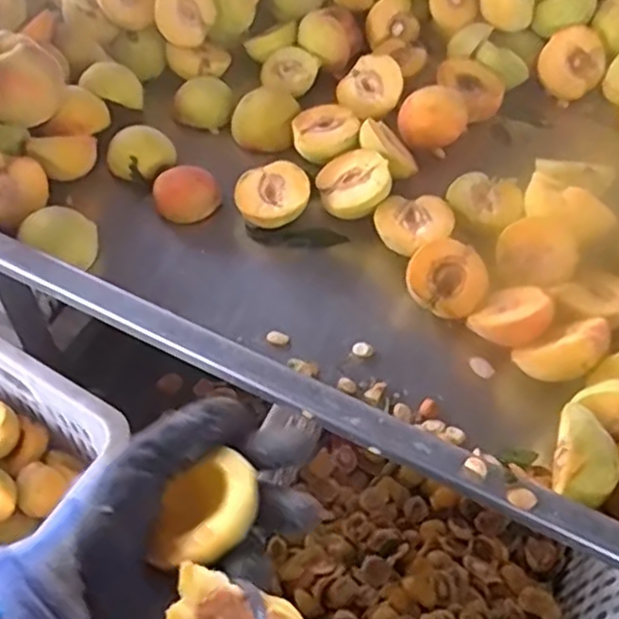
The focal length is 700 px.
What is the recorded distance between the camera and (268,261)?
577mm

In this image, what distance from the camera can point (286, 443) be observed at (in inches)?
13.00

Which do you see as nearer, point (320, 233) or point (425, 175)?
point (320, 233)

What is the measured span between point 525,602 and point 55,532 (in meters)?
0.584

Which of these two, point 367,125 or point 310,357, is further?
point 367,125

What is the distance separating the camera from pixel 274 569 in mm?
707

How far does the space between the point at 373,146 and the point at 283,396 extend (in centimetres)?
25.7

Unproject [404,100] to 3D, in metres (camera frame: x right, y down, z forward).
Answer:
(0.087, -0.191, 0.649)

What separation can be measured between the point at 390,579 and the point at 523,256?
1.167ft

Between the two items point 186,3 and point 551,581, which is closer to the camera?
point 186,3

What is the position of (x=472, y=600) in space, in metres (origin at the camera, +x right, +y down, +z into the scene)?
(0.165, 0.295, 0.718)

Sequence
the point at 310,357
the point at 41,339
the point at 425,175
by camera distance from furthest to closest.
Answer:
the point at 41,339, the point at 425,175, the point at 310,357

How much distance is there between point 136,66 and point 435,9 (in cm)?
30.1

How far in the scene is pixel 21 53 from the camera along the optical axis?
54.2cm

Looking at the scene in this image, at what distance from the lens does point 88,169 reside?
0.583m

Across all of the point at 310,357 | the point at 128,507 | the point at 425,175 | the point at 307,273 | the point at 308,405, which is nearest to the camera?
the point at 128,507

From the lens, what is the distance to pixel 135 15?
654 mm

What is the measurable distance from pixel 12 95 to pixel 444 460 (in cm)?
42.4

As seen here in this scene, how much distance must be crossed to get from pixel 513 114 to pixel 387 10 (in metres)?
0.164

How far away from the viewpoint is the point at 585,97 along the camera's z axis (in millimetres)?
701

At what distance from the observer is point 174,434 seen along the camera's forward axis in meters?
0.326

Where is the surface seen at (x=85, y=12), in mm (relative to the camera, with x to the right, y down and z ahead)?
(-206, -272, 638)

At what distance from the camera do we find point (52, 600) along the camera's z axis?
10.98 inches
